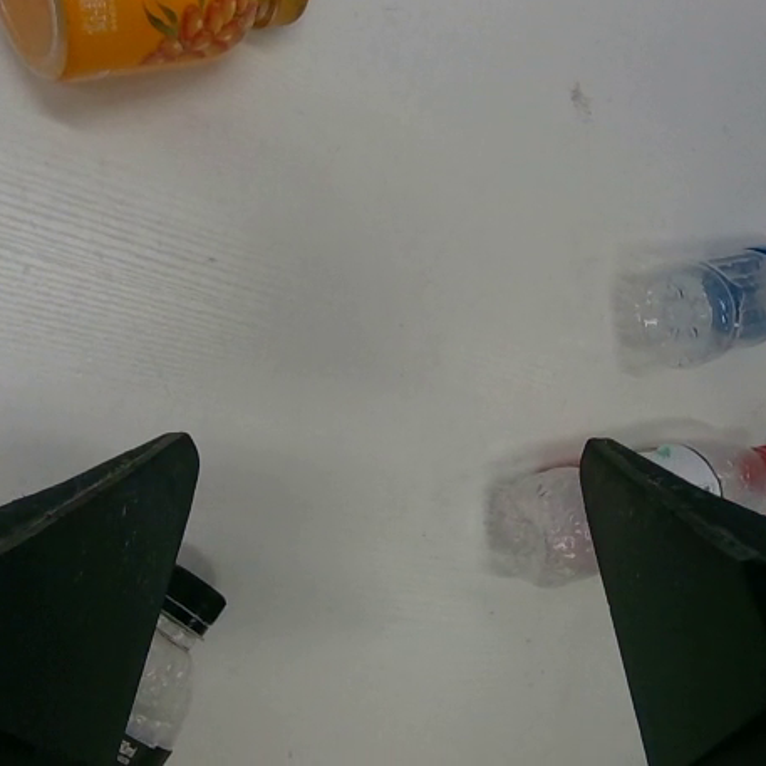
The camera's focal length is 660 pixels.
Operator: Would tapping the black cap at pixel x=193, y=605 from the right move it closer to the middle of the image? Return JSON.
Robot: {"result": "no"}
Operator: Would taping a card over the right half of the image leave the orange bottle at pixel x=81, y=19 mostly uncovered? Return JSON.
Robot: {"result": "yes"}
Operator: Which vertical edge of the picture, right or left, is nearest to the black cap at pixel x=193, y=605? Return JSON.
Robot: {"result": "left"}
